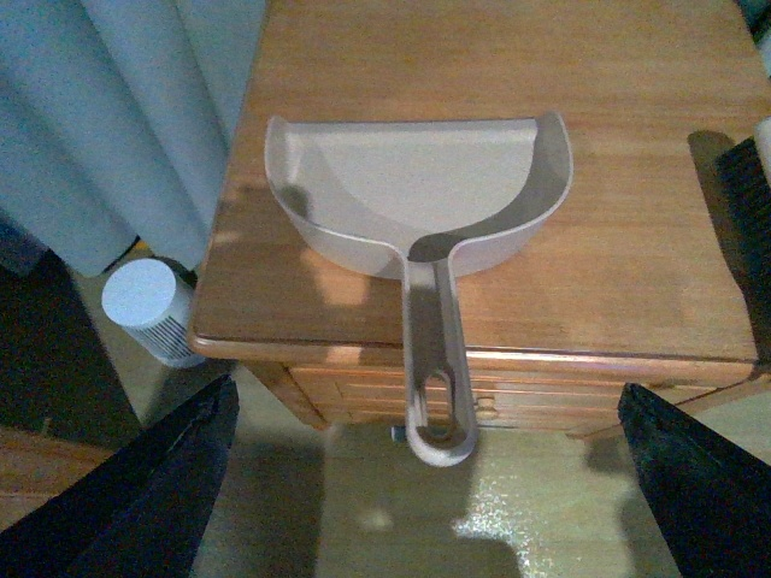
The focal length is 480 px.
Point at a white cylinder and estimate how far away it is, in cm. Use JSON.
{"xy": [151, 307], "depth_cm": 67.1}
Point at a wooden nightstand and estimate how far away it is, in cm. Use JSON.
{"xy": [651, 277], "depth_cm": 34.3}
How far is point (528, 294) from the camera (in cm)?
33.9
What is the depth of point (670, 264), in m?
0.346
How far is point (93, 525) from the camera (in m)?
0.062
